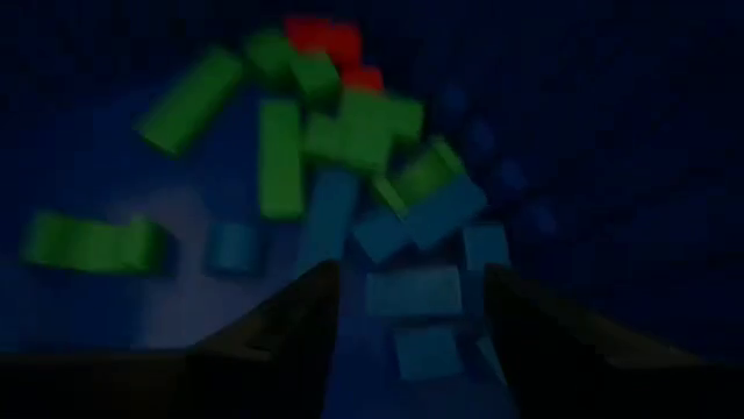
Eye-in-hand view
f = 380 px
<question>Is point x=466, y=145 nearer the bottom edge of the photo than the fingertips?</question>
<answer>No.</answer>
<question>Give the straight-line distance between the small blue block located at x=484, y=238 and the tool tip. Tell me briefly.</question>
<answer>Close to 0.14 m.</answer>
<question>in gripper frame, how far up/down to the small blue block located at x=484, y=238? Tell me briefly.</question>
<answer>It's 0.04 m down in the gripper's frame.</answer>
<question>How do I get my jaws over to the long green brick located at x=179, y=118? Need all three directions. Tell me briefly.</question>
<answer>0.14 m left, 0.02 m up and 0.17 m forward, gripper frame.</answer>
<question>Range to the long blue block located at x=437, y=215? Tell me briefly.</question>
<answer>Approximately 0.24 m.</answer>
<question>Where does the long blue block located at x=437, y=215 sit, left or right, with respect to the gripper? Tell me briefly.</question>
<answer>Going by the photo, right.</answer>
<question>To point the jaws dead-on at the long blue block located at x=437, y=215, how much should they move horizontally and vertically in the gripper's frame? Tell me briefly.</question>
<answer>Move the gripper 0.03 m right and 0.03 m down.</answer>
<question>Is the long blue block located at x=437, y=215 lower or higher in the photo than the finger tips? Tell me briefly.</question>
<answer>The long blue block located at x=437, y=215 is higher in the photo.</answer>
